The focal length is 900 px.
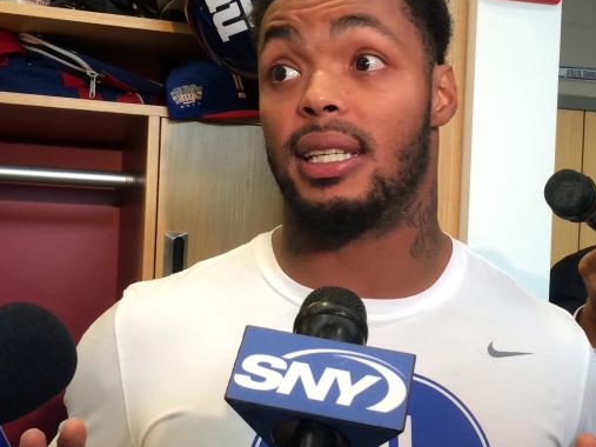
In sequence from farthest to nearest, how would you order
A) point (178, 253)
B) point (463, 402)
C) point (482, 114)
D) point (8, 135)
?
point (8, 135) > point (178, 253) > point (482, 114) > point (463, 402)

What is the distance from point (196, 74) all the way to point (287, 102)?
2.57 feet

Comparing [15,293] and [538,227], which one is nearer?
[538,227]

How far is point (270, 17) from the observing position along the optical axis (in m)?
1.21

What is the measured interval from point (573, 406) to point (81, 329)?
60.3 inches

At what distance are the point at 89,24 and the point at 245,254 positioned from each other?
2.92ft

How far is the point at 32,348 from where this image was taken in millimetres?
760

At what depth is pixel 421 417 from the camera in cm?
104

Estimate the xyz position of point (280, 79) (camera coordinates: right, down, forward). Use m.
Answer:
(-0.02, -0.19, 1.18)

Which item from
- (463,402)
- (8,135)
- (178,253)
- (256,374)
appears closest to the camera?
(256,374)

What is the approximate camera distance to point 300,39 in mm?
1169

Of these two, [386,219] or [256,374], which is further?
[386,219]

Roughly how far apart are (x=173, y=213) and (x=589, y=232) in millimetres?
2088

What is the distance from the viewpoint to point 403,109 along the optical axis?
3.81 ft

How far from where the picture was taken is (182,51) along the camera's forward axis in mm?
2084

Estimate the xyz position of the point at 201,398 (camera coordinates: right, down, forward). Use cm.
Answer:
(-11, 21, 108)

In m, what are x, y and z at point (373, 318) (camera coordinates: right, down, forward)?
(0.09, 0.12, 1.12)

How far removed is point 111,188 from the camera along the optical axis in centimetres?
226

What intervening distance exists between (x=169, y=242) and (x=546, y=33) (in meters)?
0.90

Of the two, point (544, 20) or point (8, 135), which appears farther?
point (8, 135)

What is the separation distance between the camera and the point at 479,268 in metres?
1.21

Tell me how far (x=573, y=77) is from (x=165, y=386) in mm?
2807

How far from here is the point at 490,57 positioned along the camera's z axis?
1414 millimetres
